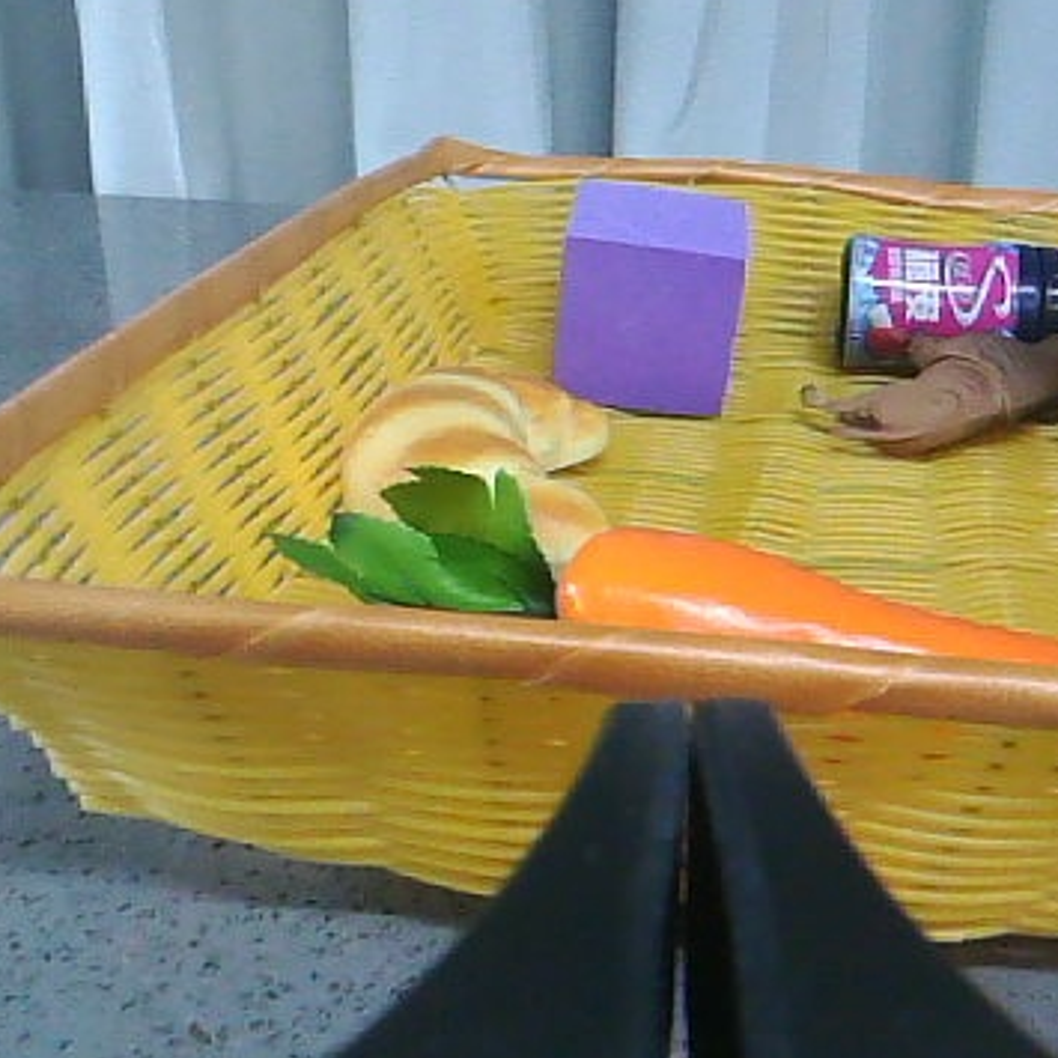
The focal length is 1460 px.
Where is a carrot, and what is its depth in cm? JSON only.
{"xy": [642, 576], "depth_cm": 30.4}
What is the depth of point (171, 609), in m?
0.22
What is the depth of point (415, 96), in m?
0.75
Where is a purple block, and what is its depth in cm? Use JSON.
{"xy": [654, 254], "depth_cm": 46.4}
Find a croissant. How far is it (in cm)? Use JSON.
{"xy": [469, 418], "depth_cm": 37.5}
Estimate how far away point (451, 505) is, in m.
0.33
